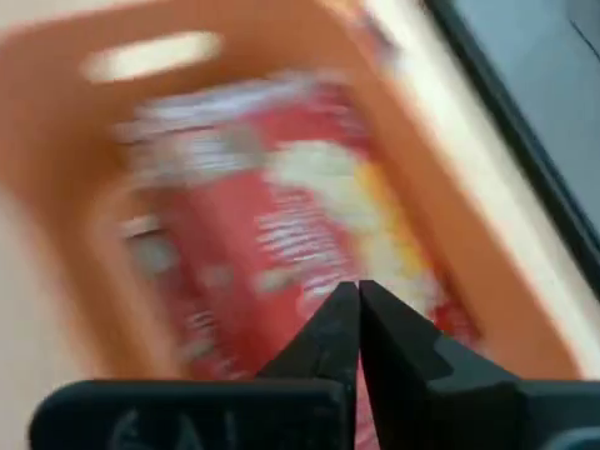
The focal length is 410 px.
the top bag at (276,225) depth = 194 millimetres
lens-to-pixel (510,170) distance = 355 millimetres
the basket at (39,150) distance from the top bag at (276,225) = 122 millimetres
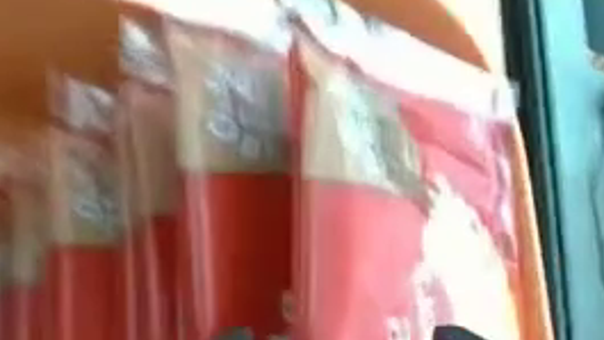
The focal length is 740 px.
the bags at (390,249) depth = 138 millimetres
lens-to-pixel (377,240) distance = 136 millimetres
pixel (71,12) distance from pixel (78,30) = 8 millimetres
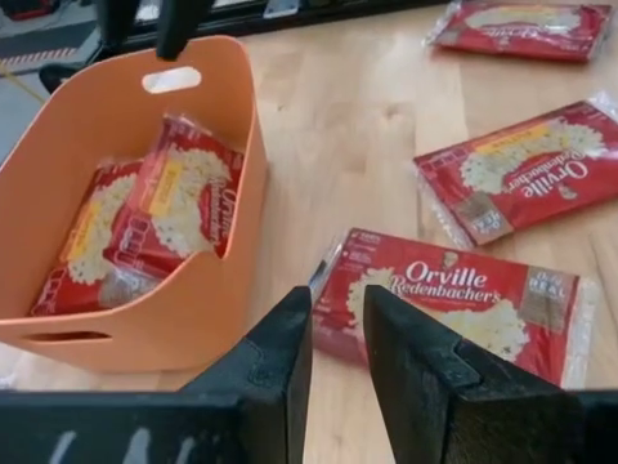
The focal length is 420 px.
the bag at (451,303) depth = 278 millimetres
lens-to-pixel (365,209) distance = 363 millimetres
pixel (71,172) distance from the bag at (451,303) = 341 millimetres
